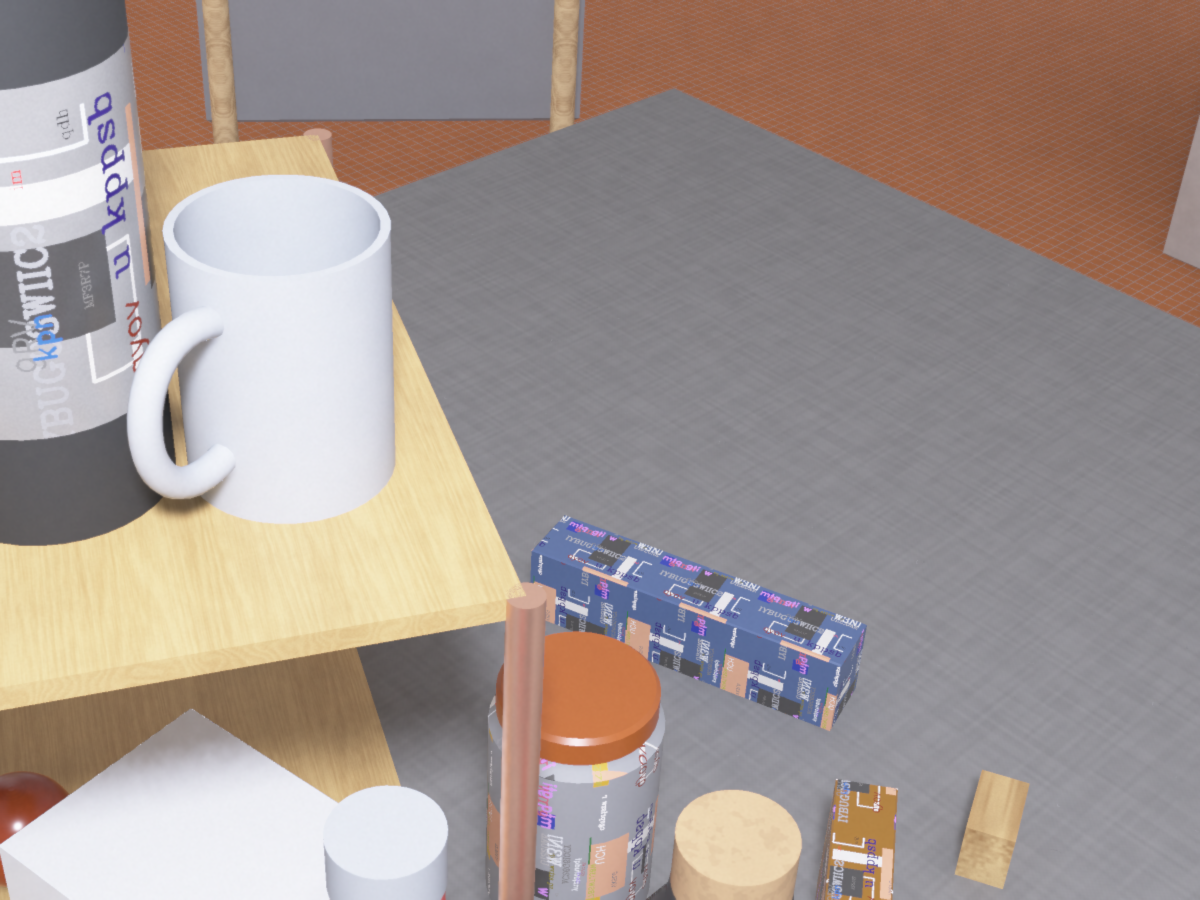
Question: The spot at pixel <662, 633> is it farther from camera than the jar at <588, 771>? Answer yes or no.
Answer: yes

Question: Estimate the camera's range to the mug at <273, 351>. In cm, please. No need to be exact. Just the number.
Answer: 52

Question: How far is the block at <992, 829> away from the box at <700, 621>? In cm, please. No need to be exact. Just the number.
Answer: 18

